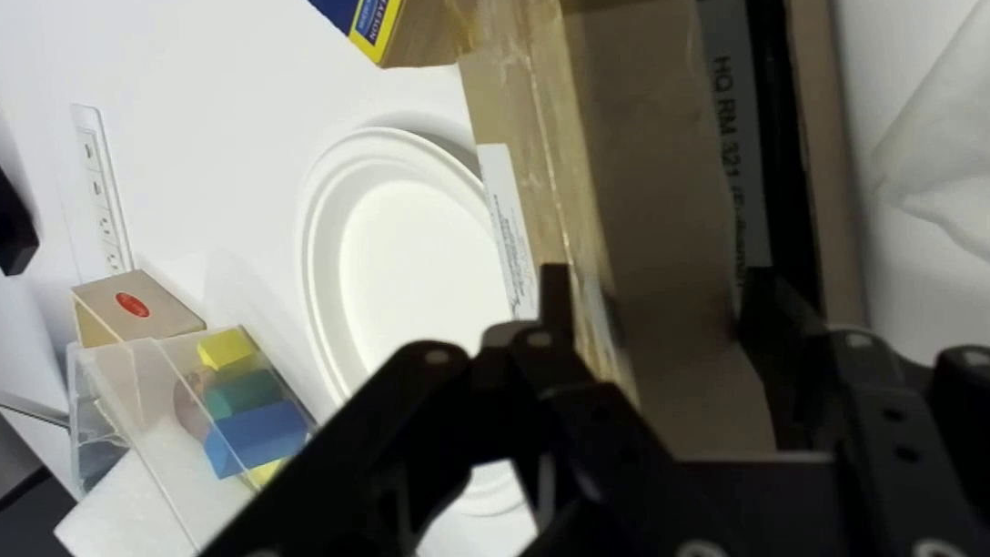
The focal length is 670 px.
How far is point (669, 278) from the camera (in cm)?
15.2
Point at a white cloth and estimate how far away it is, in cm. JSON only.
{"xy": [989, 153], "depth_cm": 18.8}
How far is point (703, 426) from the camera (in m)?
0.163
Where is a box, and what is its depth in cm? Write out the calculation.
Location: (128, 309)
Opposite edges: (74, 313), (178, 300)
Size in the image = sqrt((178 - 74)^2 + (313 - 300)^2) = 105 px
True size: about 10.4 cm
Depth = focal length * true size / size in the image = 670 * 10.4 / 105 = 66.4 cm
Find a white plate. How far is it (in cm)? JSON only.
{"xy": [399, 253], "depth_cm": 38.1}
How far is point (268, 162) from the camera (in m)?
0.450
